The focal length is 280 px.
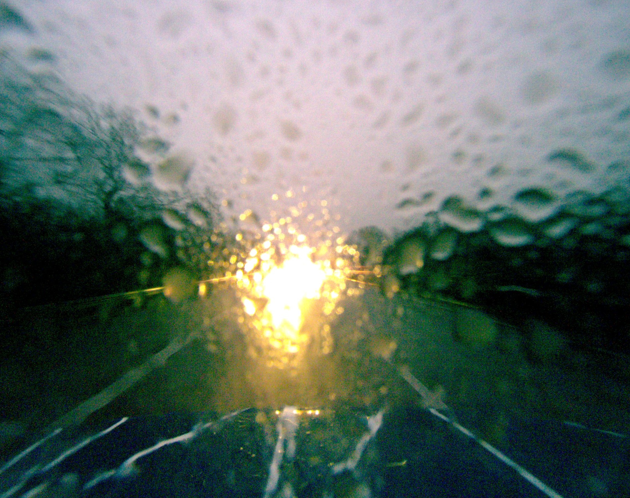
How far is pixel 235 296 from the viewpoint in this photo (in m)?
16.3

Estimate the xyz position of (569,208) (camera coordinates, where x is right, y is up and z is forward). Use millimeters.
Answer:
(52026, 7939, 62867)

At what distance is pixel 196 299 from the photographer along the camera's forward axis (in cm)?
1464

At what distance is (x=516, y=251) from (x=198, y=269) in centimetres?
5008

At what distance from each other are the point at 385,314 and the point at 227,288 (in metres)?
16.9

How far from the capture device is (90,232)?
34982mm

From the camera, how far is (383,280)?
2256 centimetres

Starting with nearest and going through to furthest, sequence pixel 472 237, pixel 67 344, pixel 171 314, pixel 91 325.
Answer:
pixel 67 344, pixel 91 325, pixel 171 314, pixel 472 237

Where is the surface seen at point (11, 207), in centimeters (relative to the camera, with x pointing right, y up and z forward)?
(-2482, 340, 2084)

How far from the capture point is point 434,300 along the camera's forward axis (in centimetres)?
1207

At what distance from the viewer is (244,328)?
24.9 feet

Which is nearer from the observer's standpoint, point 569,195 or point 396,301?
point 396,301

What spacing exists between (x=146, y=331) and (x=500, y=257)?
55.5 meters

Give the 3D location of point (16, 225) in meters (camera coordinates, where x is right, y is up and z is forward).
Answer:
(-26.75, 2.08, 22.81)

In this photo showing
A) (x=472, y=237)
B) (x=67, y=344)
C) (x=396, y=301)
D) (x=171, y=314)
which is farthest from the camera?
(x=472, y=237)

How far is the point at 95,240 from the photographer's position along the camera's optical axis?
38.6 metres

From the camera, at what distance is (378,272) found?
2263 centimetres

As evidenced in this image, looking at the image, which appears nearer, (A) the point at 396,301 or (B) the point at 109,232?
(A) the point at 396,301

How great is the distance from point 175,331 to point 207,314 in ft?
8.69

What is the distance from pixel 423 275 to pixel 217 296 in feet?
40.4

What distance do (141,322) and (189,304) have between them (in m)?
4.26

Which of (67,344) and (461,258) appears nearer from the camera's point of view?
(67,344)

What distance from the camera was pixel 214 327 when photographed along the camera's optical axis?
25.2ft
